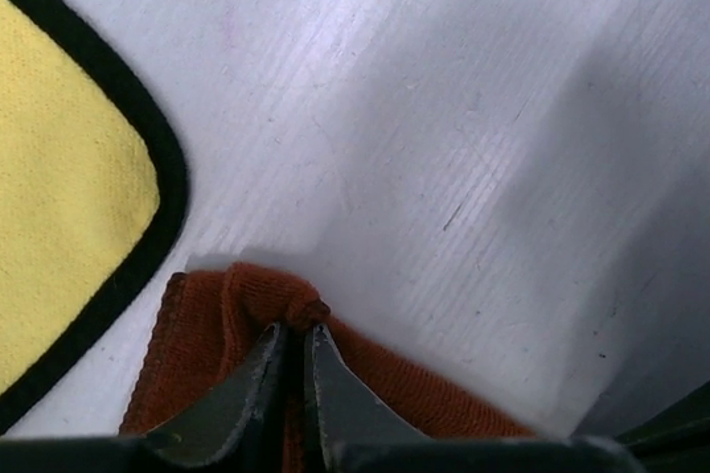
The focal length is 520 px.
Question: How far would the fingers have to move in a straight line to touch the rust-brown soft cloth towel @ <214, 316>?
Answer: 0.027 meters

